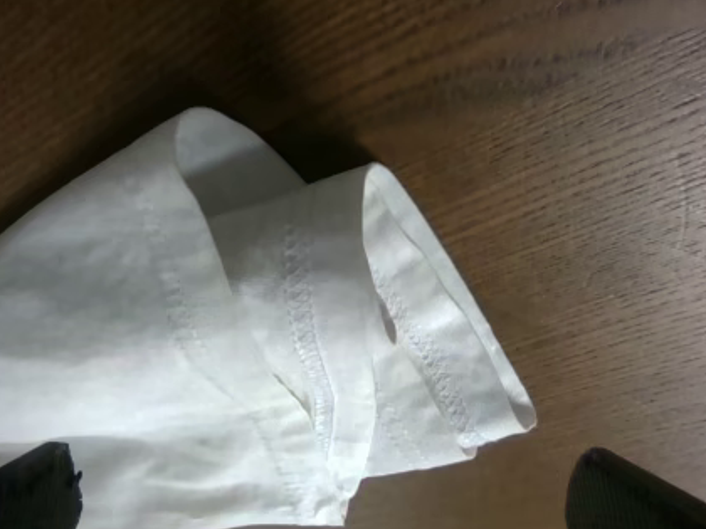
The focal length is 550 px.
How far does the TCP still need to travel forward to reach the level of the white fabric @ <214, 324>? 0.060 meters.
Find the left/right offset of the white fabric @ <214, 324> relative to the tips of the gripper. 0.030 meters left.
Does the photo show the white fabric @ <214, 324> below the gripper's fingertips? No.
